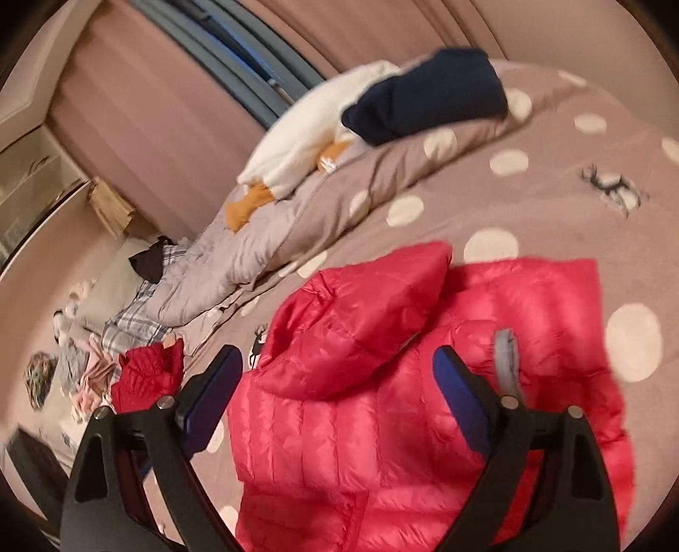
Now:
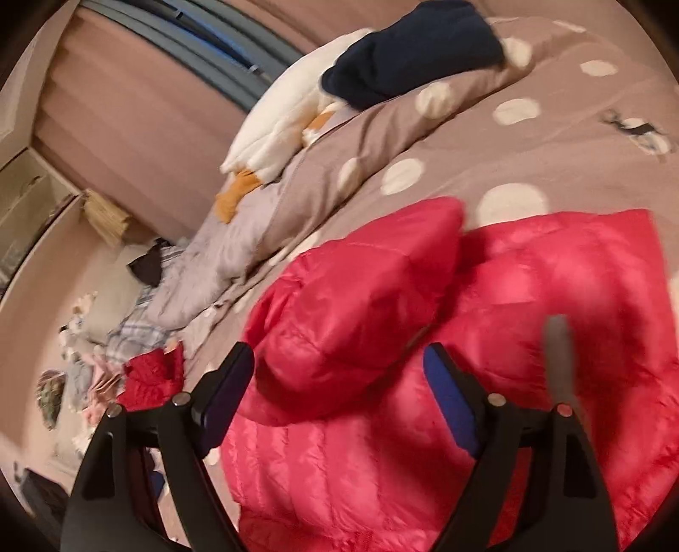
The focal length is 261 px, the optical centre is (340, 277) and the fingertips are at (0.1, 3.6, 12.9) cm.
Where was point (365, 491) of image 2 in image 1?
[367, 452]
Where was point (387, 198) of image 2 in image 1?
[390, 229]
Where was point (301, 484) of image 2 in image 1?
[313, 453]
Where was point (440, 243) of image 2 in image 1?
[432, 276]
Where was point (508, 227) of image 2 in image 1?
[484, 266]
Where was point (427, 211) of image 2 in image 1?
[425, 251]
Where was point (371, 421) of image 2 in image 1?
[374, 400]
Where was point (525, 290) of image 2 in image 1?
[489, 313]
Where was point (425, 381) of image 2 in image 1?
[421, 372]
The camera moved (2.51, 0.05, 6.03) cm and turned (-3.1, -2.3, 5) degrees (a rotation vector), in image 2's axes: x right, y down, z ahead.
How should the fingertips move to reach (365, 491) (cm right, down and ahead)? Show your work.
In image 1: (367, 452)
Lens distortion: too large to triangulate
Estimated depth ~ 11.2 cm
Right of the camera ~ 1.5 cm
Down from the camera ~ 12.4 cm
Offset = (right, down, depth) - fingertips = (1.5, 12.4, 11.2) - (0.1, 3.6, 12.9) = (1.4, 8.8, -1.7) cm
Between the fingers? no
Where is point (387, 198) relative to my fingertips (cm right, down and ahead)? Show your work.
In image 1: (390, 229)
Lens distortion: too large to triangulate
Estimated depth ~ 32.6 cm
Right of the camera ~ 6.1 cm
Down from the camera ~ -10.4 cm
Offset = (right, down, depth) - fingertips = (6.1, -10.4, 32.6) - (0.1, 3.6, 12.9) = (6.0, -14.0, 19.7) cm
Between the fingers? no
